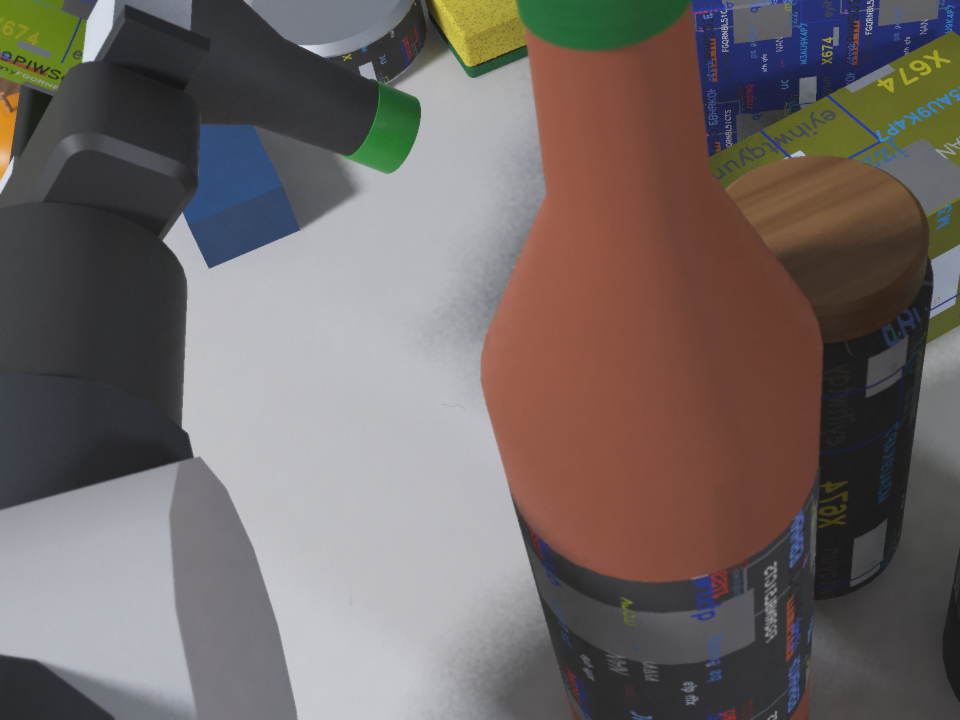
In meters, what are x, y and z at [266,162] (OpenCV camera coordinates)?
(-0.094, -0.087, 0.609)

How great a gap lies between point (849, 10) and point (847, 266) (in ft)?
0.658

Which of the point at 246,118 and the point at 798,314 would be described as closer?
the point at 798,314

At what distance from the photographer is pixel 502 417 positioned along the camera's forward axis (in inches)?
11.78

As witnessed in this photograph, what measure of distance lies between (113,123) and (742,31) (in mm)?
271

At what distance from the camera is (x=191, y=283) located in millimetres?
610

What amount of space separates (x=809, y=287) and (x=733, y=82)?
0.215 metres

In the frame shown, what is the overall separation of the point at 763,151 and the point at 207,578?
28.4 centimetres

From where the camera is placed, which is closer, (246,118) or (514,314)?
(514,314)

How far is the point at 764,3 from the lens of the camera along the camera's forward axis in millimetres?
518

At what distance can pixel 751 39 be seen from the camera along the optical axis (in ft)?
1.741

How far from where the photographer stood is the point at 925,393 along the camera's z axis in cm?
51.0

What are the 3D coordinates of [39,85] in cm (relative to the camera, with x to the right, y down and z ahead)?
(-13.9, -8.7, 43.6)

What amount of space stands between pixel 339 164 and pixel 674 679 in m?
0.357

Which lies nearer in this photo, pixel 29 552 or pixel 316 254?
pixel 29 552

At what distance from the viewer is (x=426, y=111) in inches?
25.80

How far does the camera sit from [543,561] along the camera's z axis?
33.5 centimetres

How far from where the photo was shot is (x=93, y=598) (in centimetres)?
26.8

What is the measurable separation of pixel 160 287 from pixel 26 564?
105 mm

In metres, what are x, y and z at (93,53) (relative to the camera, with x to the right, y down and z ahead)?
(-0.106, -0.084, 0.377)

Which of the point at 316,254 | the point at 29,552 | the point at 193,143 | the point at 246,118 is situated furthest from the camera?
the point at 316,254

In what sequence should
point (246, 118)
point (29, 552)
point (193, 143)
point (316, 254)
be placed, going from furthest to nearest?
point (316, 254) > point (246, 118) > point (193, 143) > point (29, 552)

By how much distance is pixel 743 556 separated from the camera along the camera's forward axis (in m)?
0.311
